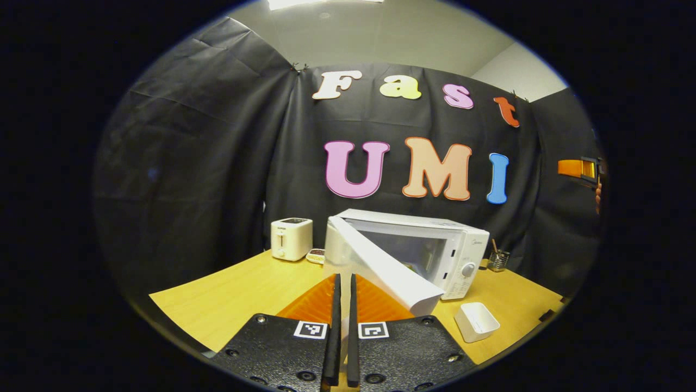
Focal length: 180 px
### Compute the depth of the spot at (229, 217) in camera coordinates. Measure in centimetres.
Approximately 63.0 centimetres.

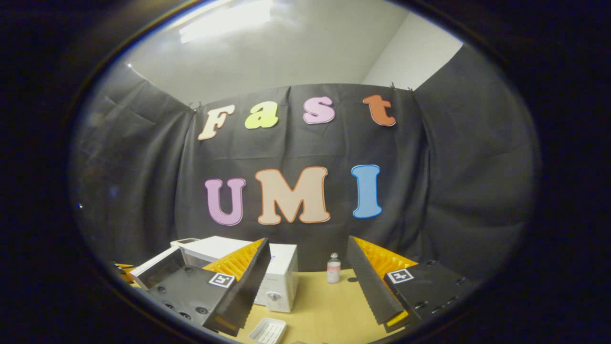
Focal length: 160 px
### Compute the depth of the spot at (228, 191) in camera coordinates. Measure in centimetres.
Approximately 77.3 centimetres.

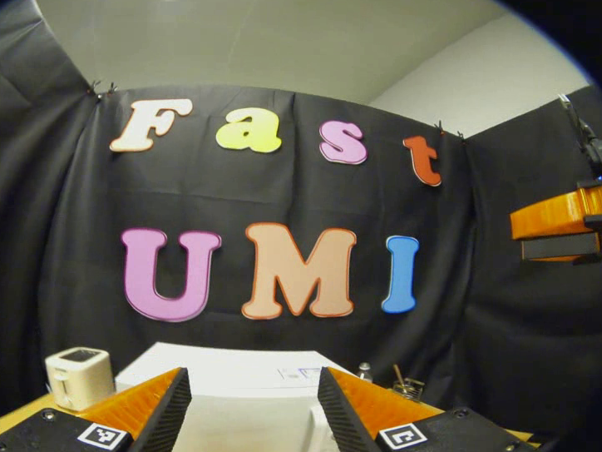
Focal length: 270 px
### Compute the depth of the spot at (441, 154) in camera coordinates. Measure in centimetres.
Approximately 114.5 centimetres.

